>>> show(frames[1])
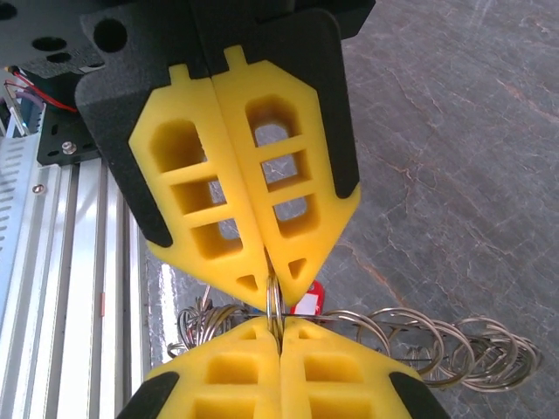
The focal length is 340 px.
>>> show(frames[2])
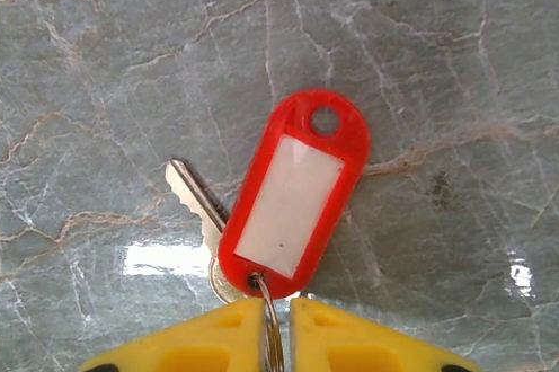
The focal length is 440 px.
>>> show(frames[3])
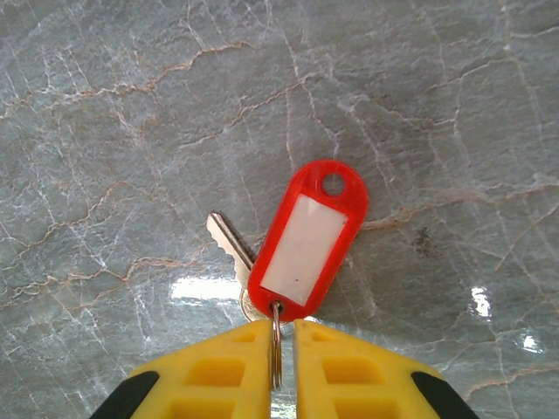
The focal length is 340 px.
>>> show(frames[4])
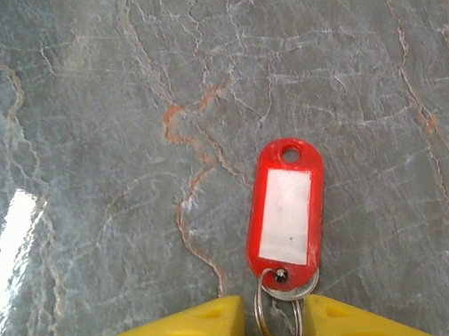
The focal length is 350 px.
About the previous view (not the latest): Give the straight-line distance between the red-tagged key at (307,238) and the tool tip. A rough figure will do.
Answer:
27 millimeters
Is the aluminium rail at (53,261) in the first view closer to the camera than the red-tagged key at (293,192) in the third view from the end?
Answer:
no
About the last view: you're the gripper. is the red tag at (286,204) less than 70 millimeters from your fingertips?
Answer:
yes
